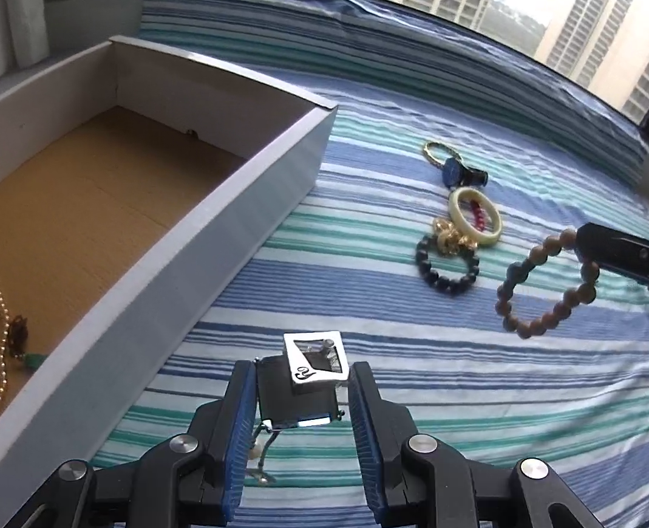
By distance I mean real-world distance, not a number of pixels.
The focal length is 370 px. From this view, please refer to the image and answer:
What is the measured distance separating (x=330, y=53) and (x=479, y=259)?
1.421 ft

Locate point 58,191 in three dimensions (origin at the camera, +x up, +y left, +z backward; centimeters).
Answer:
(7.9, 27.5, -31.4)

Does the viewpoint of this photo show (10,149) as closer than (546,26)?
Yes

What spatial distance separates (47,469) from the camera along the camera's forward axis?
139 mm

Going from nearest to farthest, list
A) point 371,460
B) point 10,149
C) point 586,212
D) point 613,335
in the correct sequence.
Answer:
point 371,460, point 10,149, point 613,335, point 586,212

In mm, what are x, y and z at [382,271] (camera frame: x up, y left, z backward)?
(-7, -55, -350)

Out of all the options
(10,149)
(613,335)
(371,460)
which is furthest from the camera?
(613,335)

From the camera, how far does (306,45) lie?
56.8 cm

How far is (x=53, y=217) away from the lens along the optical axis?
0.294 metres

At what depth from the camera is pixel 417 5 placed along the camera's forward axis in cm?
67.0

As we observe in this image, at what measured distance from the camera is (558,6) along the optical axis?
0.632 m

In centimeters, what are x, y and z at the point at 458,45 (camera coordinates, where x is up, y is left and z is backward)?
(40.5, -25.4, -58.1)

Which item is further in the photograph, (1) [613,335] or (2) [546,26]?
(2) [546,26]

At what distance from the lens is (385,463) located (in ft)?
0.249

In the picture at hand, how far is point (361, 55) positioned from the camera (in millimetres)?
584

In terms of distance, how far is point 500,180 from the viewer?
522mm

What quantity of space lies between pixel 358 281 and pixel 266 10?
19.58 inches

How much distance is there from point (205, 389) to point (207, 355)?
0.086ft

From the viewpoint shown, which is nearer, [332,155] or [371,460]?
[371,460]

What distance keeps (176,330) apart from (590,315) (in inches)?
18.73

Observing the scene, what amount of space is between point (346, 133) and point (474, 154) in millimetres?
219

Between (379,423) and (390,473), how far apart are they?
0.018m

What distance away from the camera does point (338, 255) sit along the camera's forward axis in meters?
0.351
